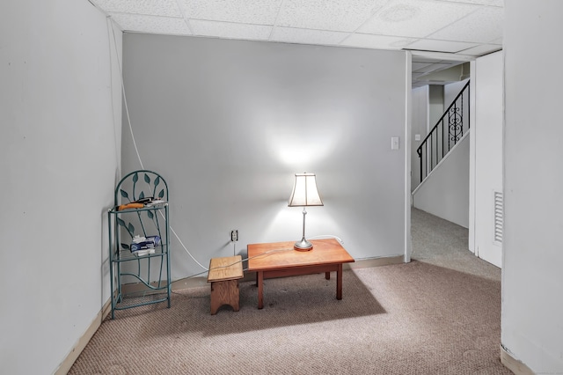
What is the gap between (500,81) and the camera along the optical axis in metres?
2.93

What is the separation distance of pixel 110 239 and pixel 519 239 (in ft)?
8.85

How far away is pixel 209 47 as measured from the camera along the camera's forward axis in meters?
2.53

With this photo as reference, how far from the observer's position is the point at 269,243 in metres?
2.74

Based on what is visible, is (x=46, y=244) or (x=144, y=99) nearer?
(x=46, y=244)

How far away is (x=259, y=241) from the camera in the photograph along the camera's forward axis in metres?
2.76

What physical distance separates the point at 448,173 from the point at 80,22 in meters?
5.36

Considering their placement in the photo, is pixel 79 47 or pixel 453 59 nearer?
pixel 79 47

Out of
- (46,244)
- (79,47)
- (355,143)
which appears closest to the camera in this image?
(46,244)

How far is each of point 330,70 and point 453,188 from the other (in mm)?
3405

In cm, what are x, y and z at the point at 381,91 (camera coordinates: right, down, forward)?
(105, -100, 294)

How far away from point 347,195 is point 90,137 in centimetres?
228

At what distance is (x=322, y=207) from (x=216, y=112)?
139 centimetres

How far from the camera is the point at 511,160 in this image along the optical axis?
160 centimetres

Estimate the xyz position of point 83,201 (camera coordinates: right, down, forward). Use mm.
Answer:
(-1289, 89, 1823)

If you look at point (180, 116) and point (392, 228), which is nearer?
point (180, 116)

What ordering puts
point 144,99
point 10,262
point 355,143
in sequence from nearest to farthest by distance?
point 10,262 < point 144,99 < point 355,143

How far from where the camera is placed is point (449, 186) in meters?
4.95

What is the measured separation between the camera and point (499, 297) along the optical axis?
93.3 inches

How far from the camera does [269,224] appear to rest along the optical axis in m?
2.77

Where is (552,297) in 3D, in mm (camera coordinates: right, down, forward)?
(1339, 547, 1390)

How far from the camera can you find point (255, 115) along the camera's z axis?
8.73 ft

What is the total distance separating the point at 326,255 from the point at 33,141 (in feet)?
6.85
